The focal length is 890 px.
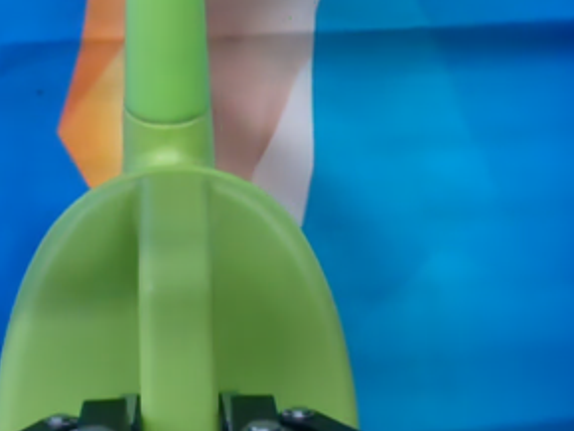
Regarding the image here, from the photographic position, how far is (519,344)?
50.6 centimetres

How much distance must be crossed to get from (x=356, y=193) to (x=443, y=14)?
0.101 meters

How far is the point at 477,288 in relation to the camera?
497 millimetres

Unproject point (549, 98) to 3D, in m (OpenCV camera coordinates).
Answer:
(0.133, -0.060, 0.473)

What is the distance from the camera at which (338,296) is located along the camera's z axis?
49.0 centimetres

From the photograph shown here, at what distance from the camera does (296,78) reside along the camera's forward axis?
458mm

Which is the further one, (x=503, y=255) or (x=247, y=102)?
(x=503, y=255)

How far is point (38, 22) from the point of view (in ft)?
1.439

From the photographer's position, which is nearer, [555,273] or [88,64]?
[88,64]

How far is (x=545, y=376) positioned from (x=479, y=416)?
4.1cm

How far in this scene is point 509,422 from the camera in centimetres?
51.6

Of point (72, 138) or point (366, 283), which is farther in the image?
point (366, 283)

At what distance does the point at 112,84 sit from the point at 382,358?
208 mm

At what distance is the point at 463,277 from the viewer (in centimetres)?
49.4

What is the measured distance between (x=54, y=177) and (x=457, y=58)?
0.710 ft

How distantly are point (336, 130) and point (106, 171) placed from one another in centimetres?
12.2

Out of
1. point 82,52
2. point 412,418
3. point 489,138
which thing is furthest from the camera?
point 412,418

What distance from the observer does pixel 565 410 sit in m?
0.517

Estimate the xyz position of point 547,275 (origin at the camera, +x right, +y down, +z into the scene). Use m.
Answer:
(0.137, 0.031, 0.498)

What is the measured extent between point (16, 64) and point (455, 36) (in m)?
0.223

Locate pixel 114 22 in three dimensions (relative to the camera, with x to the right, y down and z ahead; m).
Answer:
(-0.087, -0.097, 0.443)

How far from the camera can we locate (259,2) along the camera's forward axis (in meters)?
0.446

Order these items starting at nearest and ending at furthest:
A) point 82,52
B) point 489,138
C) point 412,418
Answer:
point 82,52 → point 489,138 → point 412,418
